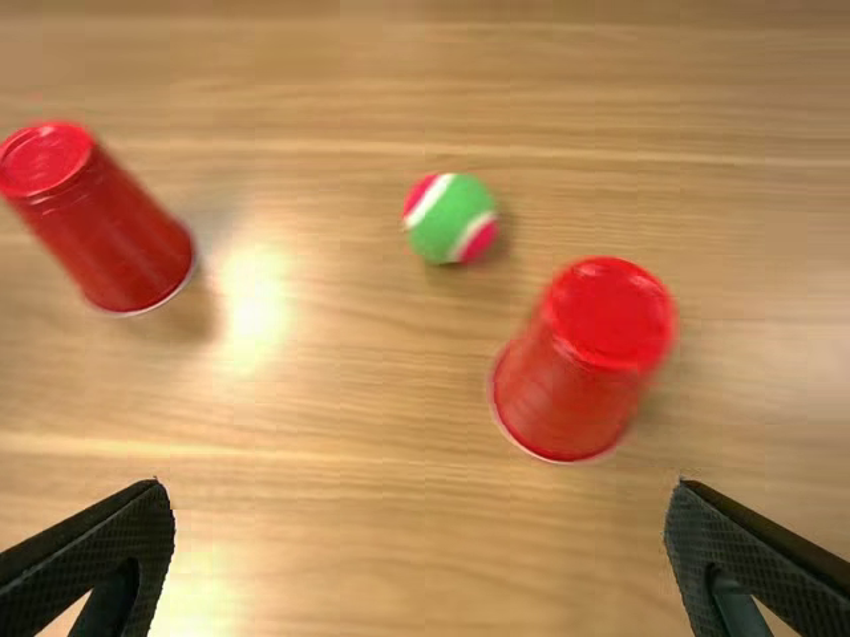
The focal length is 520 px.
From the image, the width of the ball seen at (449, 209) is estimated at 6.5 centimetres.
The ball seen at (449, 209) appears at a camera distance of 34.3 centimetres.
